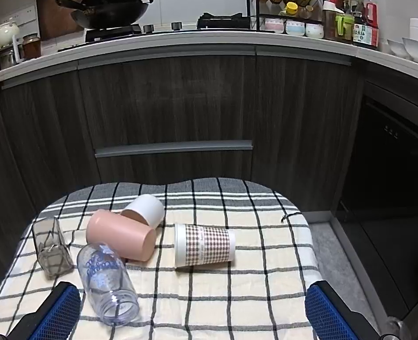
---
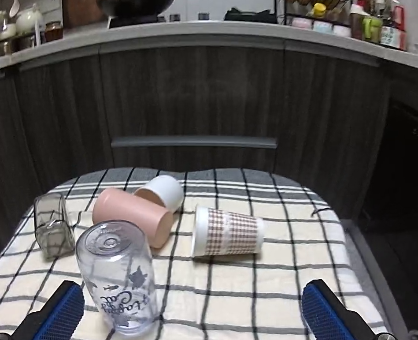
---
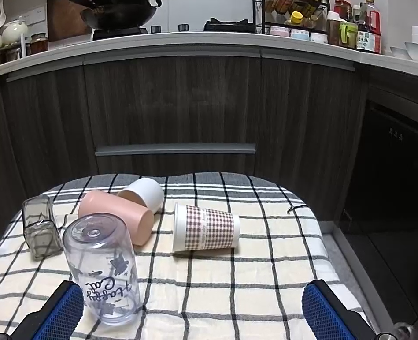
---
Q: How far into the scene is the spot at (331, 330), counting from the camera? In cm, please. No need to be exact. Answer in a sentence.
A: The camera sees the spot at (331, 330) at a depth of 7 centimeters.
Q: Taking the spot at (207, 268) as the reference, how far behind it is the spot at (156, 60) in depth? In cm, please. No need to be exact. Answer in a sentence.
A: Along the depth axis, the spot at (156, 60) lies beyond the spot at (207, 268) by 47 centimeters.
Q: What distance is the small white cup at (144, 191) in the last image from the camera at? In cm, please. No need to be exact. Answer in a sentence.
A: The distance from the camera to the small white cup at (144, 191) in the last image comes out to 44 centimeters.
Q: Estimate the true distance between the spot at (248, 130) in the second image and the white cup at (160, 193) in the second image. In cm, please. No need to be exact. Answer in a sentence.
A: As the crow flies, the spot at (248, 130) in the second image to the white cup at (160, 193) in the second image is 58 centimeters.
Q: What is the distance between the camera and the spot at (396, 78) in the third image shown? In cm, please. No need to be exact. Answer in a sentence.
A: The spot at (396, 78) in the third image shown appears at a camera distance of 67 centimeters.
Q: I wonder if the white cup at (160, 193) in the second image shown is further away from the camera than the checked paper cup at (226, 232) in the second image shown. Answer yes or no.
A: Yes
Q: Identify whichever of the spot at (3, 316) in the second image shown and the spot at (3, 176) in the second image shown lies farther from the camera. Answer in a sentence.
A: As for the spot at (3, 316) in the second image shown and the spot at (3, 176) in the second image shown, the farther away is the spot at (3, 176) in the second image shown.
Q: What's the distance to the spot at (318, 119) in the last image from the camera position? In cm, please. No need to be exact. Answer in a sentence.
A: The spot at (318, 119) in the last image has a depth from the camera of 93 centimeters.
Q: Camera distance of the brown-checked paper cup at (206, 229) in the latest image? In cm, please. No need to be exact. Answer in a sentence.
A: The depth of the brown-checked paper cup at (206, 229) in the latest image is 37 centimeters.
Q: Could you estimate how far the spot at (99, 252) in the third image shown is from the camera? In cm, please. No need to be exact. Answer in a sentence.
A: The range from the camera to the spot at (99, 252) in the third image shown is 22 centimeters.
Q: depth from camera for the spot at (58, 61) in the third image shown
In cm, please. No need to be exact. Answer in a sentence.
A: From where the picture was taken, the spot at (58, 61) in the third image shown is about 80 centimeters away.
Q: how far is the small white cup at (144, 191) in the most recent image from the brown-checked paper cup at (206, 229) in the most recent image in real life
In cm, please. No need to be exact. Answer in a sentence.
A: Going straight from the brown-checked paper cup at (206, 229) in the most recent image to the small white cup at (144, 191) in the most recent image covers 13 centimeters.
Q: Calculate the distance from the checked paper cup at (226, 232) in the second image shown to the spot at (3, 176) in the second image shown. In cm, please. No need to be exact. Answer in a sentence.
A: The checked paper cup at (226, 232) in the second image shown and the spot at (3, 176) in the second image shown are 90 centimeters apart.
